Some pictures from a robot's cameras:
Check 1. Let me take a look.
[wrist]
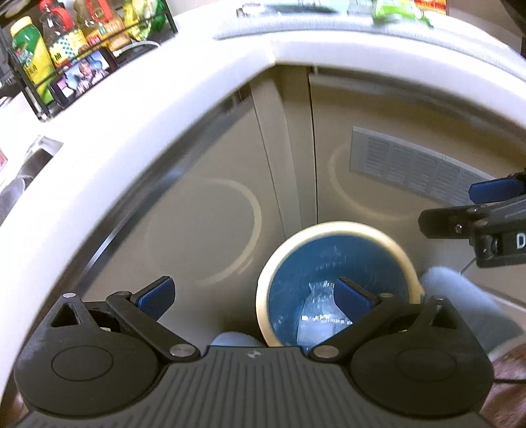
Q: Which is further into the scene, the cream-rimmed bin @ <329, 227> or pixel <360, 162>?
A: cream-rimmed bin @ <329, 227>
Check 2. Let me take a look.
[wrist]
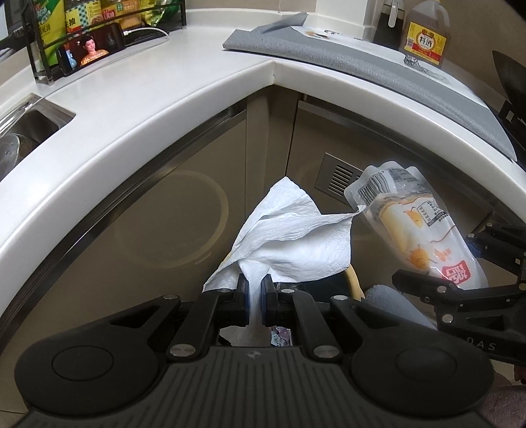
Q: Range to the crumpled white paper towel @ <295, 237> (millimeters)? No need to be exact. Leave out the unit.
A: 134
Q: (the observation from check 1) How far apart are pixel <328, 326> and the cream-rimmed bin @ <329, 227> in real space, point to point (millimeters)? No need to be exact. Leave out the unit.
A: 273
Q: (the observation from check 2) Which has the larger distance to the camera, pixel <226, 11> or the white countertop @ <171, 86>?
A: pixel <226, 11>
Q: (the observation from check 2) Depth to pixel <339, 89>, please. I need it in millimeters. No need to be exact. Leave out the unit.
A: 275
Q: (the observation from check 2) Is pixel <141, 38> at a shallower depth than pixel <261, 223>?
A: nope
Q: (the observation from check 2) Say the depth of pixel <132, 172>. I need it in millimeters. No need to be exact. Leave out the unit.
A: 183
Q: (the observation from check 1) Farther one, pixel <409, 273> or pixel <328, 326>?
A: pixel <328, 326>
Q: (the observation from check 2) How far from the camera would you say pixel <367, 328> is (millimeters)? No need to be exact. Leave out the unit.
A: 64
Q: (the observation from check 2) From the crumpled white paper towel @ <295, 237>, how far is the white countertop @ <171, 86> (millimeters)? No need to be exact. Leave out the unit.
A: 208
